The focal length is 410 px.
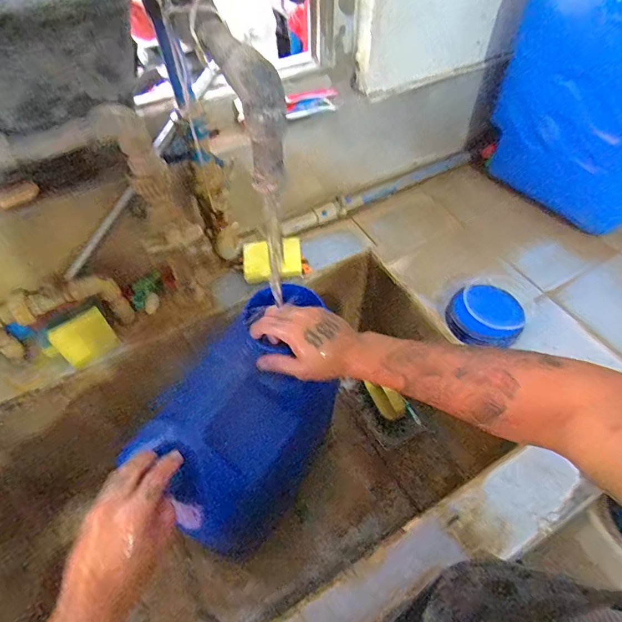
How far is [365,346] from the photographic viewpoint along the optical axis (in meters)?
0.471

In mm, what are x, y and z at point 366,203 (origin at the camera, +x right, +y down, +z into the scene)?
(121, -234, 886)

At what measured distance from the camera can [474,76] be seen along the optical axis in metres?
0.819

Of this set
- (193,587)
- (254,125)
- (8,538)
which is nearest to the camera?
(254,125)

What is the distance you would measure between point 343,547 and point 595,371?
568mm

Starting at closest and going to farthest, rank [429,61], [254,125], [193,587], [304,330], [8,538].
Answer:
[254,125] < [304,330] < [8,538] < [193,587] < [429,61]

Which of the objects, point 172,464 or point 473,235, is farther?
point 473,235

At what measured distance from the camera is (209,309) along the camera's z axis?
71.9 centimetres

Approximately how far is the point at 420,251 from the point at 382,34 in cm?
37.9

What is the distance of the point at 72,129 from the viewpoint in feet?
1.407

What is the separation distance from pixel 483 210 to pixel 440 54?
1.015 feet

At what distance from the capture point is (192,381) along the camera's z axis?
2.492ft

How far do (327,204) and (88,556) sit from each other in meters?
0.677

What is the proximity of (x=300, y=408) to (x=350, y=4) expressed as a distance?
707mm

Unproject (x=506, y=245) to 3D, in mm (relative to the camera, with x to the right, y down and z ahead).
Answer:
(381, -128, 790)

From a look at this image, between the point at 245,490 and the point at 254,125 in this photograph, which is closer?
the point at 254,125

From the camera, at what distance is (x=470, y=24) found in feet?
2.385

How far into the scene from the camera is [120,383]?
69.4cm

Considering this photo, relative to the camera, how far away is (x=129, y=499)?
367 millimetres

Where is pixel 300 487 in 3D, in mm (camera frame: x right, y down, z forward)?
(-20, 338, 778)

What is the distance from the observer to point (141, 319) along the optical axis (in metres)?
0.688

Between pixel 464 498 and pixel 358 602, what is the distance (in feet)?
0.586
